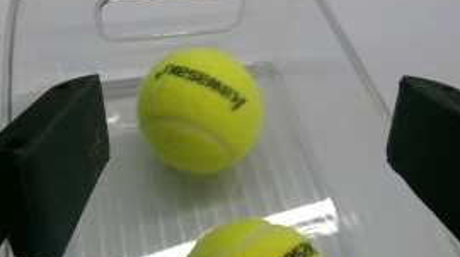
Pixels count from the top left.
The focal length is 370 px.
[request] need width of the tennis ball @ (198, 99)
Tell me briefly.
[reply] About 6.0 cm across.
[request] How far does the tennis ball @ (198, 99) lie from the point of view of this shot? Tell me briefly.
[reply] It's 16.7 cm away.
